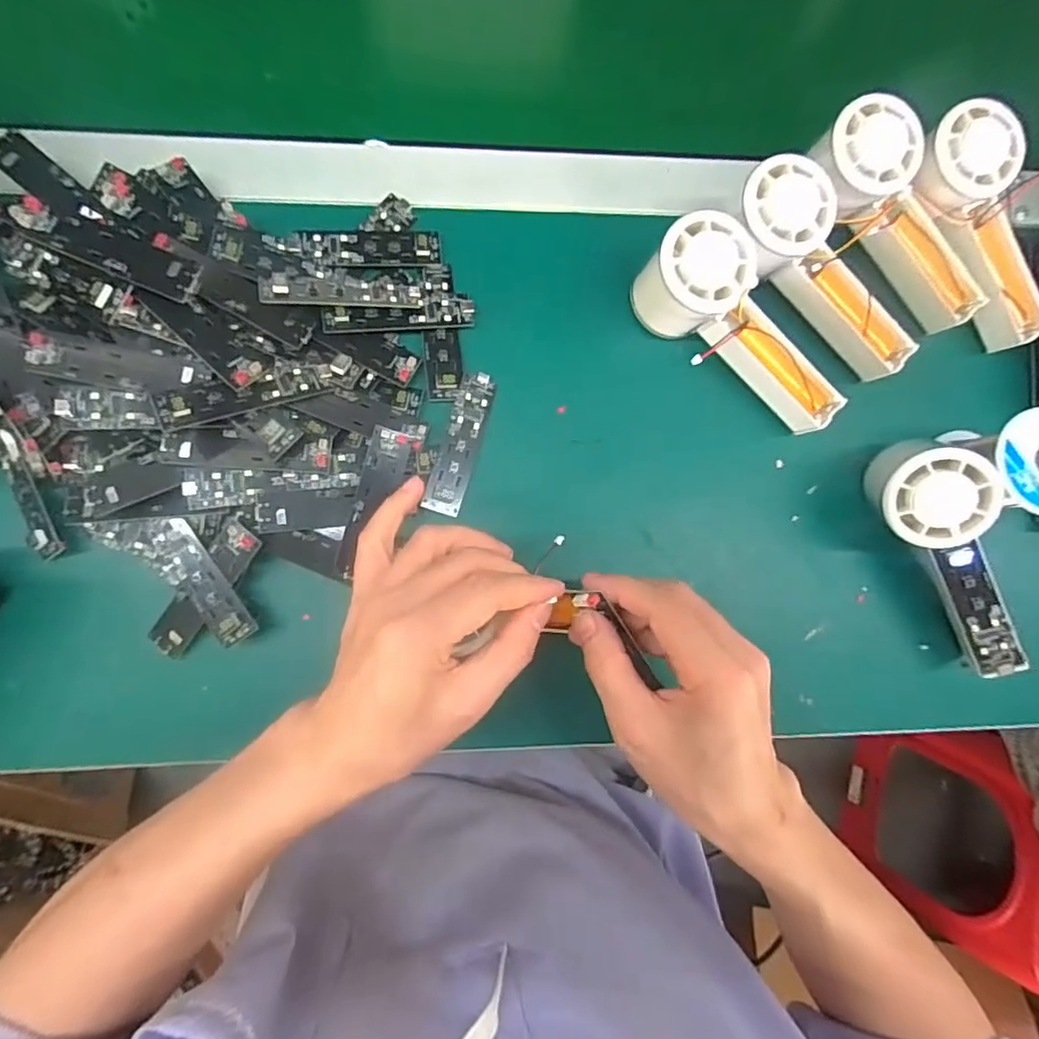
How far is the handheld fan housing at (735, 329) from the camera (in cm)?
35.5
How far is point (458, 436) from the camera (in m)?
0.360
